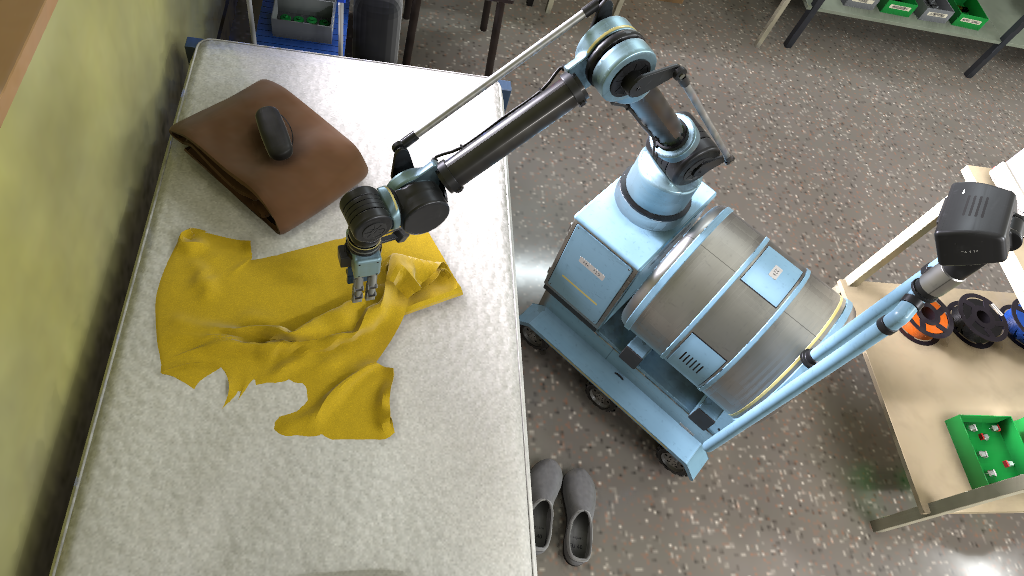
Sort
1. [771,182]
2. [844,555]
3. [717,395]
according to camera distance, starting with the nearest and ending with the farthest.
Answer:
[717,395], [844,555], [771,182]

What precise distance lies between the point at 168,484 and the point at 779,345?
53.54 inches

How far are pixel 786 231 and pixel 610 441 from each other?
4.170 feet

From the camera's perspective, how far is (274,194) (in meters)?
1.523

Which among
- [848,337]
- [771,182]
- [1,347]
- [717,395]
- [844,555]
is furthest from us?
[771,182]

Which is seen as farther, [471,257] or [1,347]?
[471,257]

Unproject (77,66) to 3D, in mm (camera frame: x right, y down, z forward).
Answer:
(-864, -440, 1309)

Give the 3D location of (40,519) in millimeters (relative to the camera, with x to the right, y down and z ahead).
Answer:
(-917, 450, 1280)

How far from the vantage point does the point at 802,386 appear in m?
1.444

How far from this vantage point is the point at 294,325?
4.814 ft

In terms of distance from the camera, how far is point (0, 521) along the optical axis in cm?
113.3

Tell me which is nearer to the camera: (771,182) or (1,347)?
(1,347)

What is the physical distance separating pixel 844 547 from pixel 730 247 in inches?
43.86

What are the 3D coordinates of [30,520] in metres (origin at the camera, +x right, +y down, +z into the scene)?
(-0.907, 0.438, 1.240)

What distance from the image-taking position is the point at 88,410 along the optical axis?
1477mm

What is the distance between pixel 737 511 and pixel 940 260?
1225 millimetres

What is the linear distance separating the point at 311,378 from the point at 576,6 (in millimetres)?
2463

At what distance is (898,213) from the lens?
9.631 ft

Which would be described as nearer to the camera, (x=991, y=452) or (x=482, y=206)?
(x=482, y=206)

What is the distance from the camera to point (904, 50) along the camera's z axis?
143.84 inches

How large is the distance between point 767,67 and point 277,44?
92.18 inches

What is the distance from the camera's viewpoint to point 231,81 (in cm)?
179.1

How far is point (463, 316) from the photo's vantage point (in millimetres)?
1587
